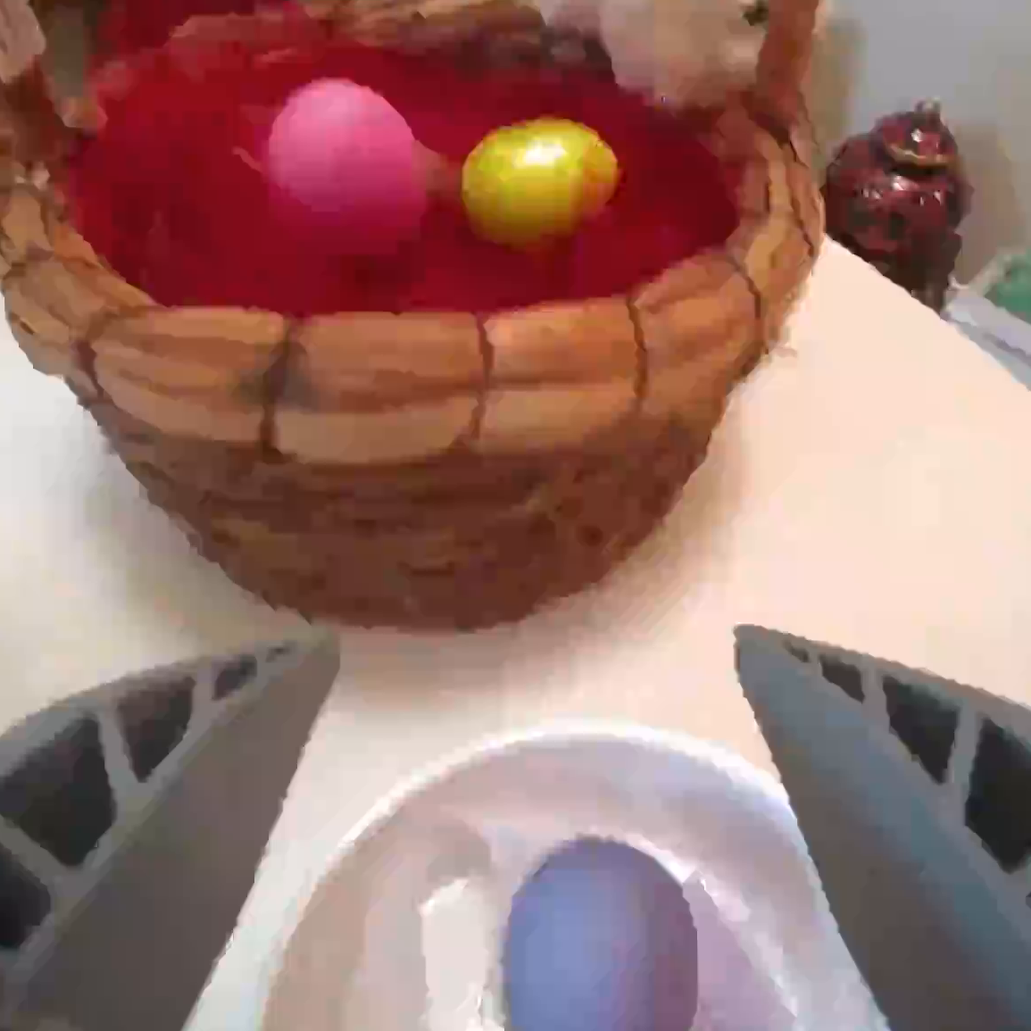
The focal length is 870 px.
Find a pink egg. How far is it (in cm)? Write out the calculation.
Location: (344, 162)
Endpoints: (291, 94), (409, 239)
Span in the image = sqrt((409 - 291)^2 + (239 - 94)^2) = 187 px
Physical span: about 4.5 cm
Distance = focal length * physical span / span in the image = 870 * 4.5 / 187 = 20.9 cm
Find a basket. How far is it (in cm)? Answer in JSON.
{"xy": [383, 469], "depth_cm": 18.9}
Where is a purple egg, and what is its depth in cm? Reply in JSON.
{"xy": [597, 961], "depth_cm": 16.7}
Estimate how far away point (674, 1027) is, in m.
0.157
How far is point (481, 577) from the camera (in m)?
0.240
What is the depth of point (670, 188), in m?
0.279
